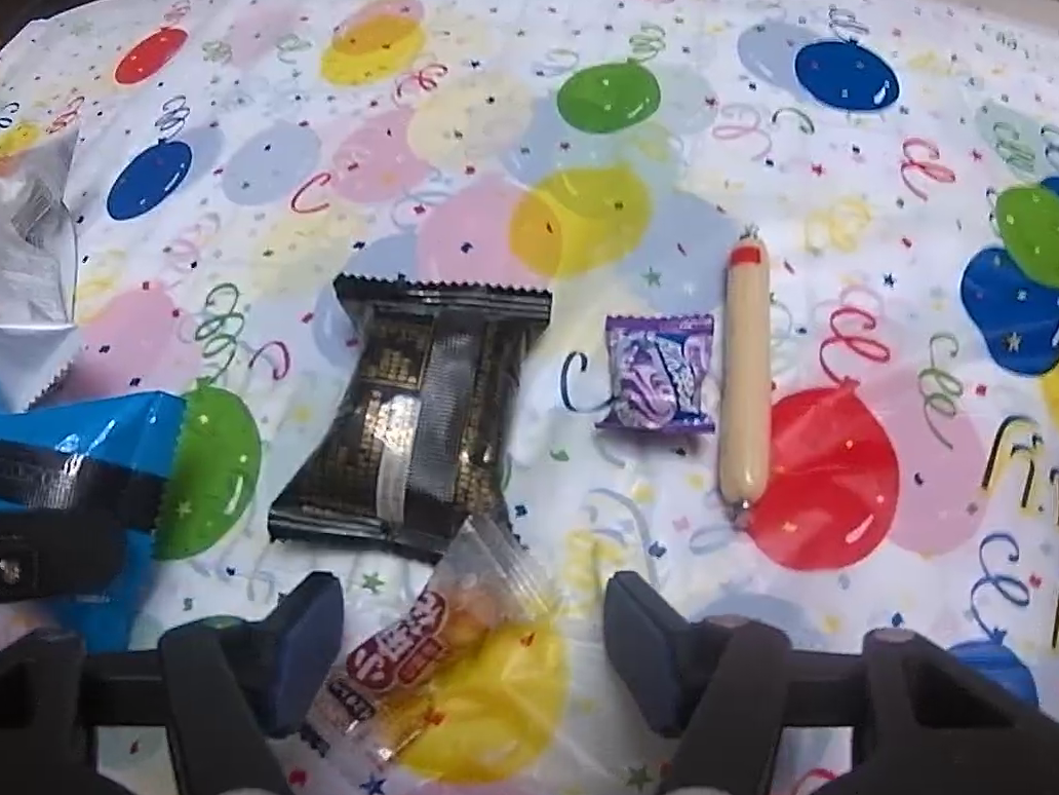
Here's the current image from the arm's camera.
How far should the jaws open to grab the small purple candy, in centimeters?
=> 2.6 cm
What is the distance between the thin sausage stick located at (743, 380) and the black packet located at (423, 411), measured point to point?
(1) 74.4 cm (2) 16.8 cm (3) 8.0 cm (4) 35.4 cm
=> 3
